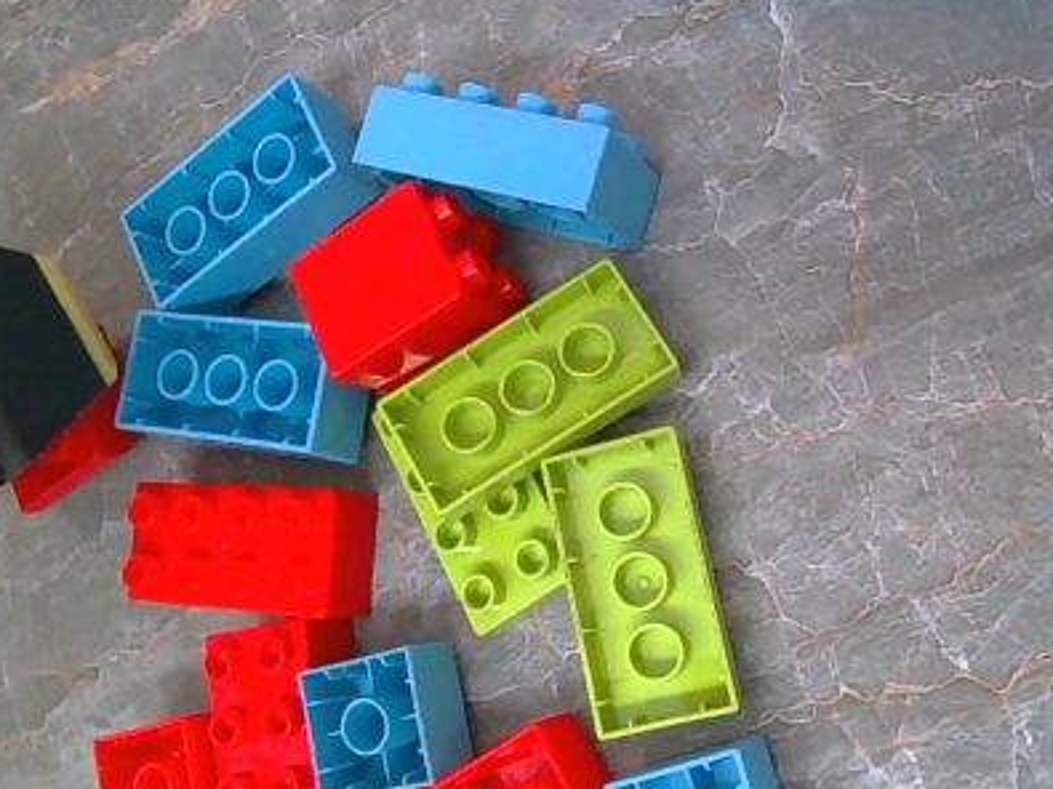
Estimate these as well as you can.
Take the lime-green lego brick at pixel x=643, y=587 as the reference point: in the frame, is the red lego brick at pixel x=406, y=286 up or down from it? up
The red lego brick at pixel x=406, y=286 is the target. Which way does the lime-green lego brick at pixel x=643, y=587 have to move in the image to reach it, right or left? left
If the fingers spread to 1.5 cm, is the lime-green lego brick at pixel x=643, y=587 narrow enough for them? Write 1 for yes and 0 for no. 0
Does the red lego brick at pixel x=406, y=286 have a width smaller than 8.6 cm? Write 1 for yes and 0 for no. 1
